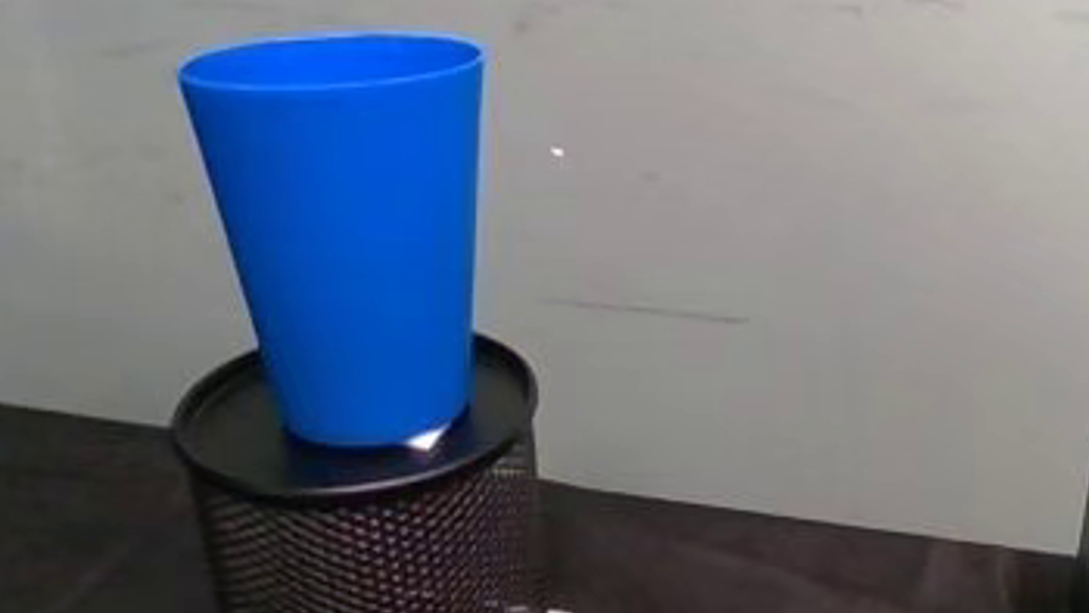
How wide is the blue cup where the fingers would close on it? approx. 0.050 meters
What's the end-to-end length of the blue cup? approx. 0.094 meters
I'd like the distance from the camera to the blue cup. approx. 0.233 meters
